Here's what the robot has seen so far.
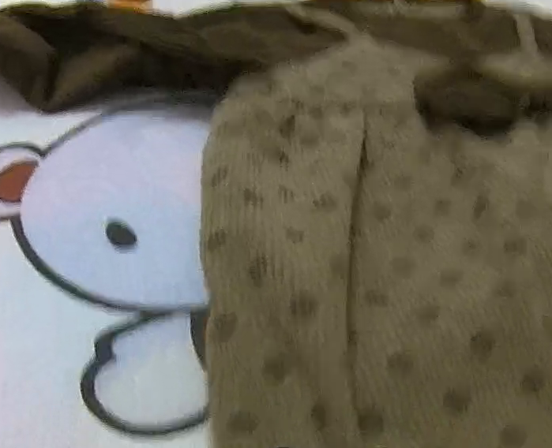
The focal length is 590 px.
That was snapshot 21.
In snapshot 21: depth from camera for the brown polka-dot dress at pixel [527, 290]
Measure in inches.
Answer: Around 8.5 in.
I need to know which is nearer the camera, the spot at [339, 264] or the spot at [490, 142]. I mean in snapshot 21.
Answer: The spot at [339, 264].
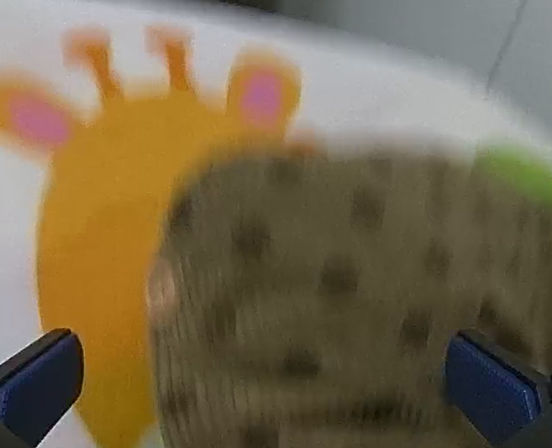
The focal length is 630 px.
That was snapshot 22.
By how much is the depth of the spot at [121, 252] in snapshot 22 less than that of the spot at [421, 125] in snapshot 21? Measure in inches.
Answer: 2.2 in.
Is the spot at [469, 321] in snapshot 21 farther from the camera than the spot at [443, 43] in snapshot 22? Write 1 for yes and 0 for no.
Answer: 0
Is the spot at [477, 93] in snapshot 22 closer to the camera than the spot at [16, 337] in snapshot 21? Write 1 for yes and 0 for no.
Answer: 0
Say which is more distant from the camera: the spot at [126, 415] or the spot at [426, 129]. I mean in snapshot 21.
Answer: The spot at [426, 129].
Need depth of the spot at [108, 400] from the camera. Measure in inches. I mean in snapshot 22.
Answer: Around 7.9 in.
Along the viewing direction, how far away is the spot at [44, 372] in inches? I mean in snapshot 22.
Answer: Around 4.5 in.
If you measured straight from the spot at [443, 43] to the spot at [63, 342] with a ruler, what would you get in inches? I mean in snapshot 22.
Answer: Around 38.7 in.
